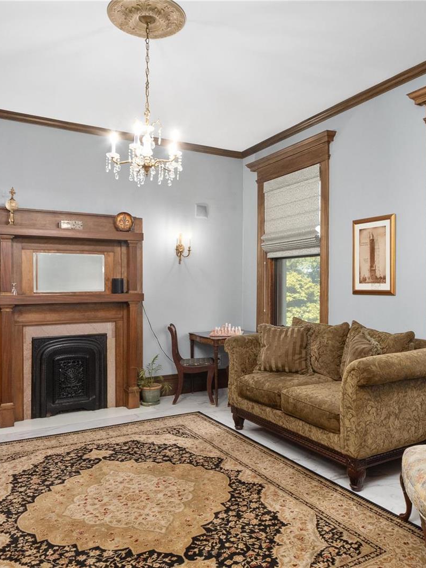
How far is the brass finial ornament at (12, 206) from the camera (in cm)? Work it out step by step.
Endpoints: (9, 190), (14, 224)
Real size ~ 33.2 cm
Size in the image = sqrt((14 - 9)**2 + (224 - 190)**2) = 34 px
Focal length ~ 430 px
Distance from the camera = focal length * real size / size in the image = 430 * 33.2 / 34 = 419.9 cm
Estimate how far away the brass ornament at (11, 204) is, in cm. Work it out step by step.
Endpoints: (11, 187), (11, 225)
Real size ~ 36.5 cm
Size in the image = 225 - 187 = 38 px
Distance from the camera = focal length * real size / size in the image = 430 * 36.5 / 38 = 413.0 cm
